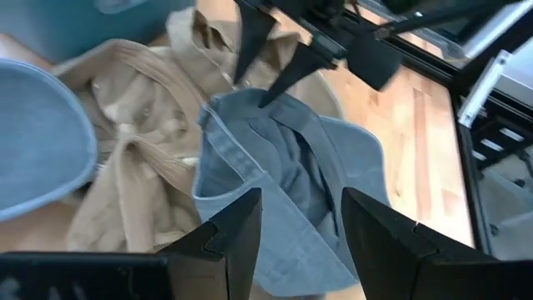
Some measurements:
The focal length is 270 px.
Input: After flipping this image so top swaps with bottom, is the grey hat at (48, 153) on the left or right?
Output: left
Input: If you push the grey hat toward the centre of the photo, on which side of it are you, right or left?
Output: left
